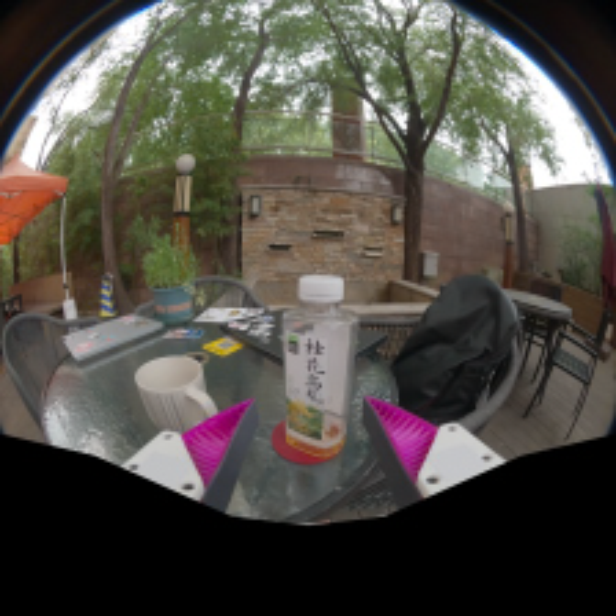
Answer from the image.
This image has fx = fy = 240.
Prompt: The spot at pixel 323,136 is how far from the camera in m?
Response: 2.9

Prompt: What's farther from the viewpoint: the spot at pixel 136,193 or the spot at pixel 446,210?
Response: spot at pixel 446,210

Prompt: What's the camera's distance to the spot at pixel 334,174 in m?
Response: 3.1

